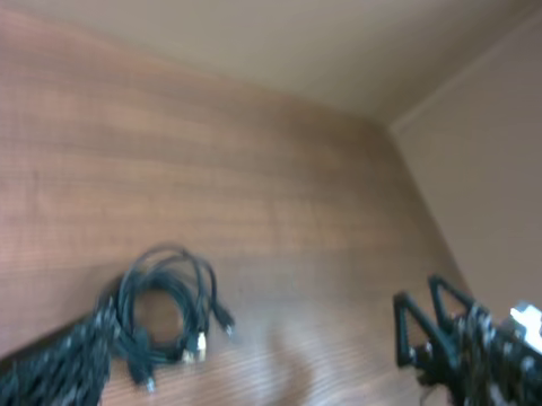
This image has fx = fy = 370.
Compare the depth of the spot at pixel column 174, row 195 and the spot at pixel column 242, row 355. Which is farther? My answer is the spot at pixel column 174, row 195.
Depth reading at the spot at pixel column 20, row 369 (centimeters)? Roughly 6.6 cm.
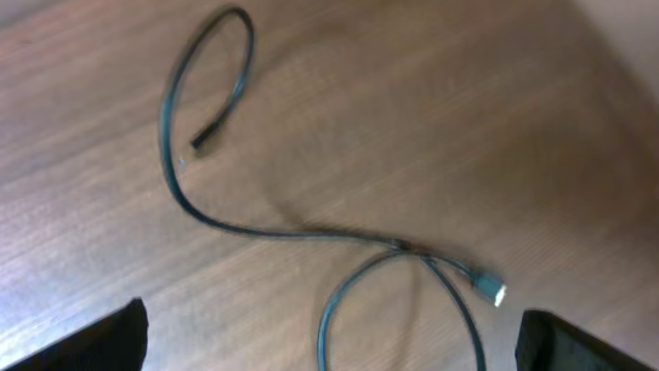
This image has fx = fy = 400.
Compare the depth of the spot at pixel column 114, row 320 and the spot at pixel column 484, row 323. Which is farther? My answer is the spot at pixel column 484, row 323.
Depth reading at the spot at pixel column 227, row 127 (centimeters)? Roughly 30.4 cm.
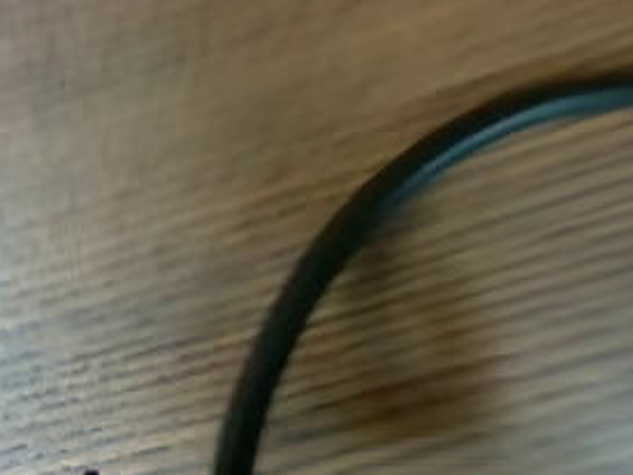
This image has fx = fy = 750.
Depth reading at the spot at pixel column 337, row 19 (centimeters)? Roughly 10.7 cm.
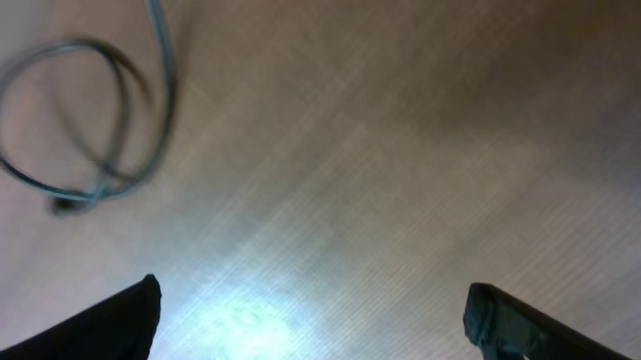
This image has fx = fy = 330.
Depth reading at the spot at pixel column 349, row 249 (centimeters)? Roughly 17.9 cm.
